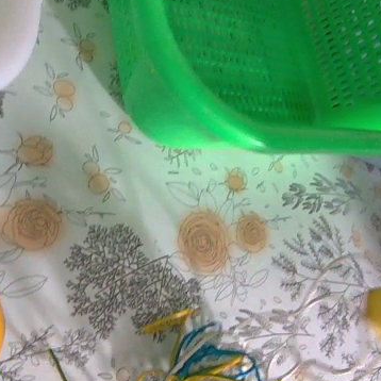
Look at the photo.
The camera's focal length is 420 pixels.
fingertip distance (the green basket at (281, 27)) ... 34.3 centimeters
